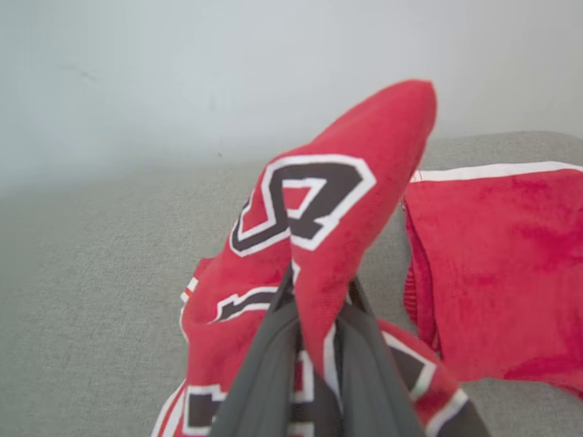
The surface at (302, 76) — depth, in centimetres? Somewhere near 43.2 centimetres.
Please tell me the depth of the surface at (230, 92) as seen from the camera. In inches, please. Depth: 18.6 inches.
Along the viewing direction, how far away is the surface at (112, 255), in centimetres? About 32.8 centimetres from the camera.
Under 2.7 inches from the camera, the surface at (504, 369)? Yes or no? No.
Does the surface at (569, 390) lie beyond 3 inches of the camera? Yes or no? Yes.
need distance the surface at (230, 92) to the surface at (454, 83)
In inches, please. Best guess: 12.4 inches.
